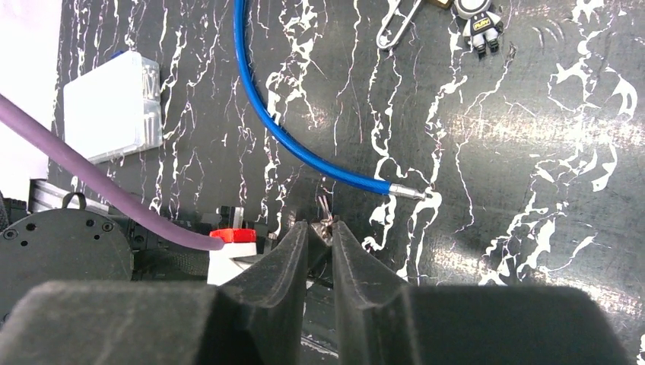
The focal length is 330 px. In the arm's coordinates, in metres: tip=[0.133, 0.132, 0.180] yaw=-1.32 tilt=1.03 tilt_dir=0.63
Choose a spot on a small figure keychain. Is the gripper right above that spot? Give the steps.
Small figure keychain: pixel (479, 19)
Going straight down, the gripper lands at: (412, 212)
Error right in the picture ≈ 0.062 m
Error up in the picture ≈ 0.153 m
Picture right, in the arm's axes = (cos(yaw), sin(yaw)) = (cos(-1.32), sin(-1.32)) = (0.248, -0.969)
Picture up, in the arm's axes = (-sin(yaw), cos(yaw)) = (0.969, 0.248)
Move = error right × picture right + error up × picture up = 0.062 × (0.248, -0.969) + 0.153 × (0.969, 0.248) = (0.164, -0.022) m
New position = tip + move = (0.133, 0.132) + (0.164, -0.022) = (0.297, 0.110) m
Length of the move = √(0.164² + (-0.022)²) = 0.165 m
Lined up (within 0.02 m)? 0.165 ≥ 0.02, so no
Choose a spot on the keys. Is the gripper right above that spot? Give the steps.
Keys: pixel (325, 207)
Going straight down, the gripper lands at: (412, 212)
Error right in the picture ≈ -0.088 m
Error up in the picture ≈ 0.005 m
Picture right, in the arm's axes = (cos(yaw), sin(yaw)) = (cos(-1.32), sin(-1.32)) = (0.248, -0.969)
Picture up, in the arm's axes = (-sin(yaw), cos(yaw)) = (0.969, 0.248)
Move = error right × picture right + error up × picture up = -0.088 × (0.248, -0.969) + 0.005 × (0.969, 0.248) = (-0.017, 0.087) m
New position = tip + move = (0.133, 0.132) + (-0.017, 0.087) = (0.116, 0.219) m
Length of the move = √((-0.017)² + 0.087²) = 0.089 m
Lined up (within 0.02 m)? 0.089 ≥ 0.02, so no
